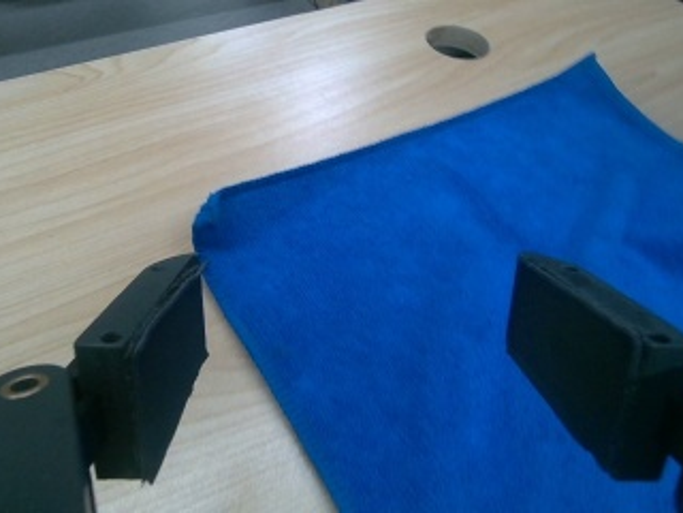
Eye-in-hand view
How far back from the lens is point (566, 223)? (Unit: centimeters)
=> 25.7
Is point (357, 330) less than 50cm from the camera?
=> Yes
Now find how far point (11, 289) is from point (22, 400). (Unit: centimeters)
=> 16.8
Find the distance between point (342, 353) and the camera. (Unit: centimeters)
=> 19.3
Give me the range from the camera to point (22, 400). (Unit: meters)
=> 0.058
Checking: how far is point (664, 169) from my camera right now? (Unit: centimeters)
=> 29.5
